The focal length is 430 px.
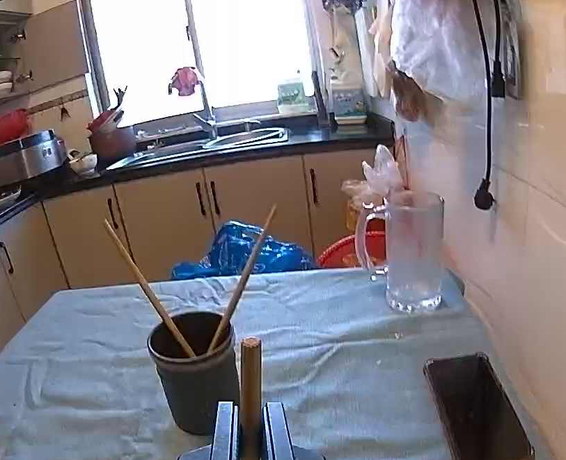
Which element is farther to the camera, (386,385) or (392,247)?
(392,247)

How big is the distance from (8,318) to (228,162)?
0.986 m

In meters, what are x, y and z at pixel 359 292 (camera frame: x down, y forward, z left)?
(0.090, 0.620, -0.114)

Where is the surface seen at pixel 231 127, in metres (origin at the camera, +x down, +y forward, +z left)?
(-0.489, 1.980, 0.235)

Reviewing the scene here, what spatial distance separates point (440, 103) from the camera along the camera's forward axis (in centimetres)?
93.6

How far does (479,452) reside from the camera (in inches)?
12.23

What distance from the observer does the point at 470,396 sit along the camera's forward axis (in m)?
0.378

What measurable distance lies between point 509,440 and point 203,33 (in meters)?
2.111

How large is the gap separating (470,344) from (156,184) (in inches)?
52.94

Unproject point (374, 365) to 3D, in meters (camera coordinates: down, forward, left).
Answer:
(0.149, 0.458, -0.106)

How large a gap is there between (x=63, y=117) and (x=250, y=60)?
100.5cm

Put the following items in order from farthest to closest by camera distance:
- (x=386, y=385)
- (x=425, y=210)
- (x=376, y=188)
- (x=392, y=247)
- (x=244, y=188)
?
1. (x=244, y=188)
2. (x=376, y=188)
3. (x=392, y=247)
4. (x=425, y=210)
5. (x=386, y=385)

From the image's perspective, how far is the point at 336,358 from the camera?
18.66 inches

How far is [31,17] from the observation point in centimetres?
179.6

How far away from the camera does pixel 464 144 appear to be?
819 mm

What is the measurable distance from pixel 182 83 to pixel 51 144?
621mm

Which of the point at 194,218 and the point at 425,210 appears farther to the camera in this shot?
the point at 194,218

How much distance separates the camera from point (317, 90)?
1891 mm

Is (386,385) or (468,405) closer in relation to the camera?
(468,405)

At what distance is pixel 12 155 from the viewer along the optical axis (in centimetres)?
149.6

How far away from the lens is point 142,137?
6.847 feet

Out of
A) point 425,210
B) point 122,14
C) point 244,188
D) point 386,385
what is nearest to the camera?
point 386,385

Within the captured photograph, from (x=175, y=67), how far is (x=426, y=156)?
56.68 inches
